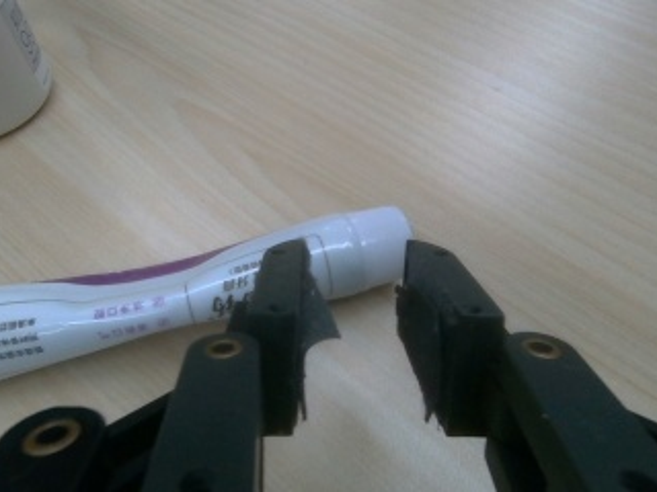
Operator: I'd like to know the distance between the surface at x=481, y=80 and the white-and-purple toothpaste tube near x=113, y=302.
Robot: About 21.5 centimetres apart.
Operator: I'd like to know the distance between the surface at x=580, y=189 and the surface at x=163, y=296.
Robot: About 18.8 centimetres apart.
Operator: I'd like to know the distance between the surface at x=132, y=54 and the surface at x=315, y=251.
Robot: About 17.3 centimetres apart.
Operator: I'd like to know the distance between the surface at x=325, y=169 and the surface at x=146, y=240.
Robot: About 8.4 centimetres apart.
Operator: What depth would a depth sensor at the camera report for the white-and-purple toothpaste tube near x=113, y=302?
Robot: I'd estimate 13.2 centimetres.
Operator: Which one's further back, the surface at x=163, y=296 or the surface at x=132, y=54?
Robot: The surface at x=132, y=54, I'd say.
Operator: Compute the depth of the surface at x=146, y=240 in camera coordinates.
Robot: Somewhere near 17.9 centimetres.
